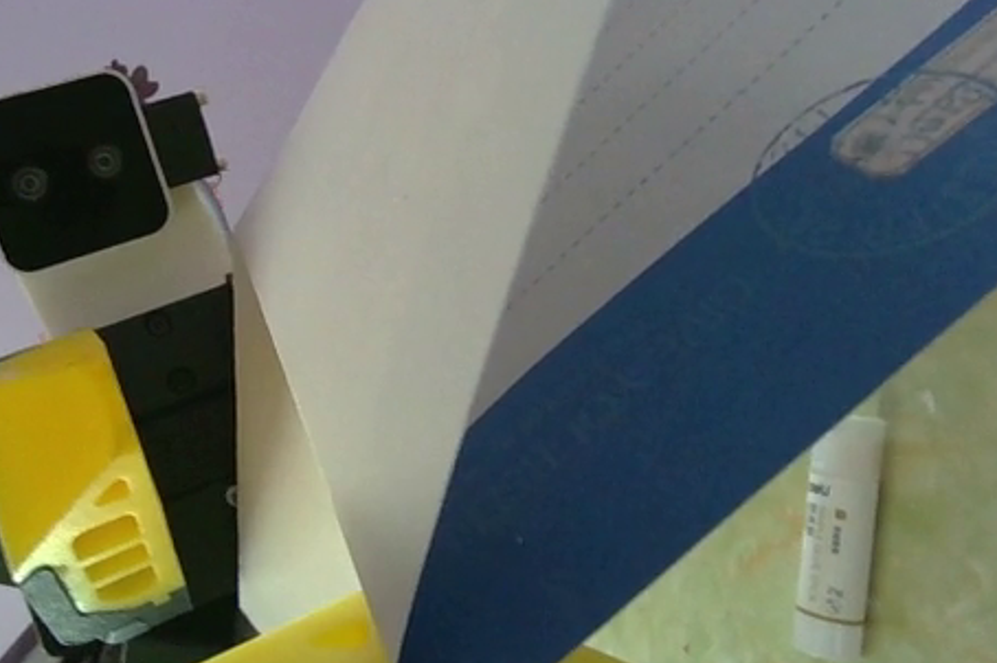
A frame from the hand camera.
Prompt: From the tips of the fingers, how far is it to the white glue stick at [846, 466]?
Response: around 0.31 metres

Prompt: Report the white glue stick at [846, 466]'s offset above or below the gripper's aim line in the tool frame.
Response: down: 0.13 metres

